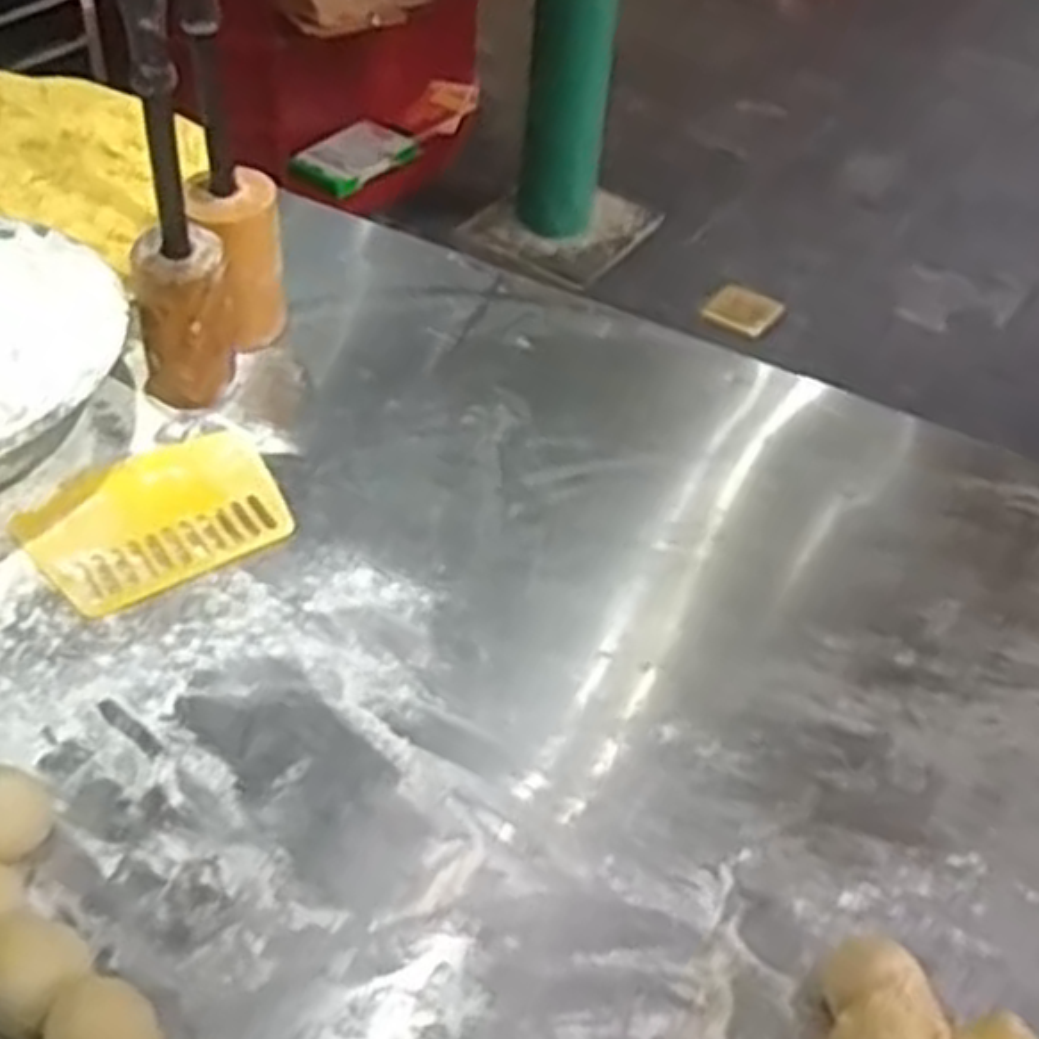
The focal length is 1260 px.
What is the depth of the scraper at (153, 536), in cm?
80.7
